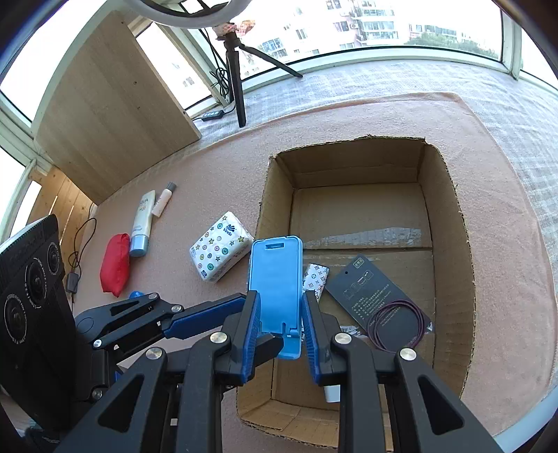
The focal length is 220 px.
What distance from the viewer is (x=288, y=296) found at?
0.13 meters

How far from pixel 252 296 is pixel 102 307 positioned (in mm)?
120

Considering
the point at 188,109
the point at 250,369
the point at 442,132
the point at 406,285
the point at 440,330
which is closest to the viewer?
the point at 250,369

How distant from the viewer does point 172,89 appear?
1.375ft

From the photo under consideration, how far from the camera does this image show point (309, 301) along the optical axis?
4.29 inches

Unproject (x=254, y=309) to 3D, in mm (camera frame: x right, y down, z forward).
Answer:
(-13, 34, 104)

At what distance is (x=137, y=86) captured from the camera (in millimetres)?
284

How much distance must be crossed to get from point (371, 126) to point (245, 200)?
217 millimetres

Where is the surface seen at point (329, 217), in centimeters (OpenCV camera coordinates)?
(5.3, -2.7, 23.0)

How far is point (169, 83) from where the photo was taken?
15.73 inches

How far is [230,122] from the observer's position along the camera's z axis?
1.321 feet

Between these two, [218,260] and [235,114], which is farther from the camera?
[235,114]

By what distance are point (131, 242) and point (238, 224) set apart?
0.792 feet

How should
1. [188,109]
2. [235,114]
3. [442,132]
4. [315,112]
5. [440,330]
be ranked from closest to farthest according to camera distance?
[440,330] → [442,132] → [315,112] → [235,114] → [188,109]

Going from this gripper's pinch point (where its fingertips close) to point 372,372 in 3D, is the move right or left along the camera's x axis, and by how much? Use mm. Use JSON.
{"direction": "right", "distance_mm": 30}

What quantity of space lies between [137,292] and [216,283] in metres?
0.17

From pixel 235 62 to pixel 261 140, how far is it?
0.574ft

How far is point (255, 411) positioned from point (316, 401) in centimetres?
6.1

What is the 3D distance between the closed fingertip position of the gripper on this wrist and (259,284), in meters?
0.02

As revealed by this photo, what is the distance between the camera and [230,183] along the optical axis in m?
0.32

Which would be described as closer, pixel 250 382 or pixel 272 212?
pixel 250 382

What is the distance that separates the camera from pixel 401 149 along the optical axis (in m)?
0.17

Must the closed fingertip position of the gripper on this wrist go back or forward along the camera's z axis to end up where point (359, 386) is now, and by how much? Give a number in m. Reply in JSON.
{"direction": "back", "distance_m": 0.076}

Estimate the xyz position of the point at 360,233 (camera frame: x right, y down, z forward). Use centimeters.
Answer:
(8.2, -0.8, 21.1)

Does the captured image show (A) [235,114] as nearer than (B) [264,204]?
No

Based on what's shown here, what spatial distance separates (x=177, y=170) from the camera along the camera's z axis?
0.40m

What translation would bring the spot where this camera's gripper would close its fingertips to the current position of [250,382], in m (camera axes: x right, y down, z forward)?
(-0.027, 0.083, 0.024)
